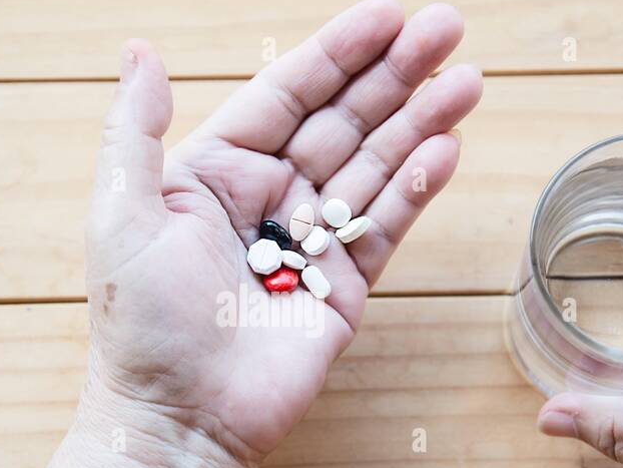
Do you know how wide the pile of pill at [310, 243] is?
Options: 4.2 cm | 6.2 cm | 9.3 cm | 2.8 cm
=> 4.2 cm
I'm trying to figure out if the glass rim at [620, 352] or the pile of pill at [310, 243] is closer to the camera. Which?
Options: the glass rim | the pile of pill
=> the glass rim
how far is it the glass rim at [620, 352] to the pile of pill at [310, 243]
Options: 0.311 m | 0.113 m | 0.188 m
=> 0.113 m
